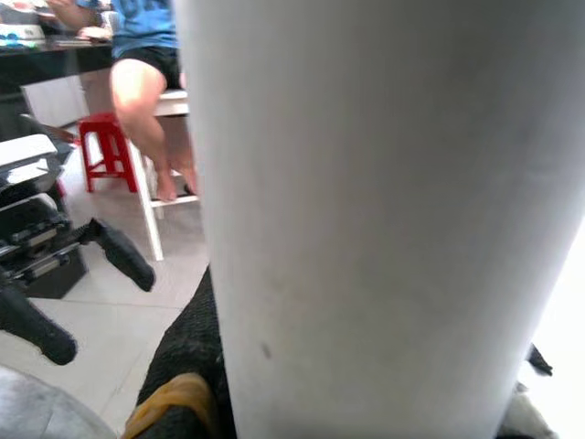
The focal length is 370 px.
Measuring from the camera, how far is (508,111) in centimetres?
4.3

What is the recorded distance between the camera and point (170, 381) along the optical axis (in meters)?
0.063

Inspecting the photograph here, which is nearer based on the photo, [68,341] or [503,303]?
[503,303]

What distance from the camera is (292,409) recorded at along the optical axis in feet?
0.197

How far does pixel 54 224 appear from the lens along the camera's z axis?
0.885 ft

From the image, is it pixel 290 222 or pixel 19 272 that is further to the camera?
pixel 19 272

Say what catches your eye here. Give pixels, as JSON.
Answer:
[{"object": "person", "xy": [147, 56]}, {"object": "red stool", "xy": [105, 147]}]

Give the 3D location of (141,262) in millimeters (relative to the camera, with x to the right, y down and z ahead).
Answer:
(-120, 37, 296)

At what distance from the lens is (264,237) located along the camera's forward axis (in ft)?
0.169

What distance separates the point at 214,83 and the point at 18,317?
246 mm

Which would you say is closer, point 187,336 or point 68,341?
point 187,336

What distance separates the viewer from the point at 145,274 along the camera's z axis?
29.2cm

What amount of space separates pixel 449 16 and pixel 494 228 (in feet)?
0.085

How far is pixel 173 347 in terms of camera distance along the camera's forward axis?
66 mm

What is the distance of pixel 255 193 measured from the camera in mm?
50

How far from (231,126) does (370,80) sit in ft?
0.061

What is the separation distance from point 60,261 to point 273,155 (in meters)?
0.299

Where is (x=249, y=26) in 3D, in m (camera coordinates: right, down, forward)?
(-0.005, -0.022, 0.044)
